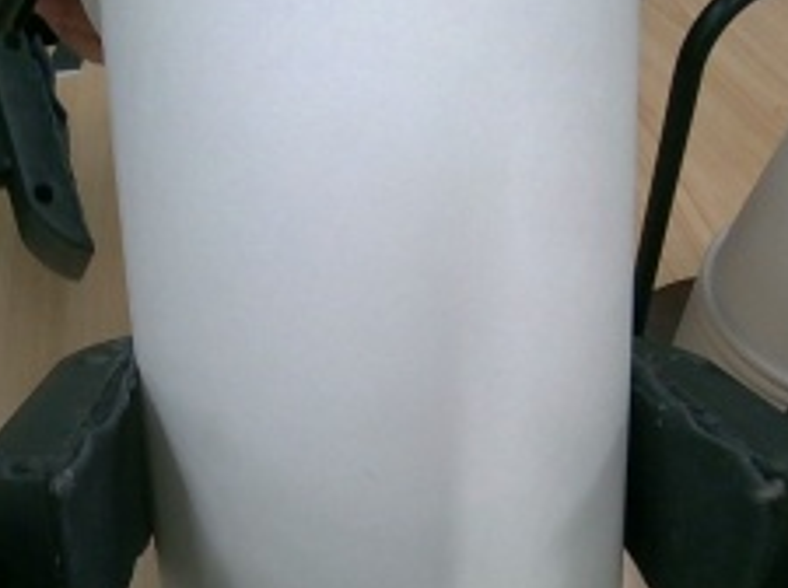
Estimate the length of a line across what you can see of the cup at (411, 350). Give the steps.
True size ≈ 5.3 cm
Edges: (134, 350), (628, 350)
Apparent size = 628 − 134 = 494 px
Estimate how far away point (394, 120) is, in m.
0.066
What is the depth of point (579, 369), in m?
0.076
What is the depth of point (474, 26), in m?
0.066
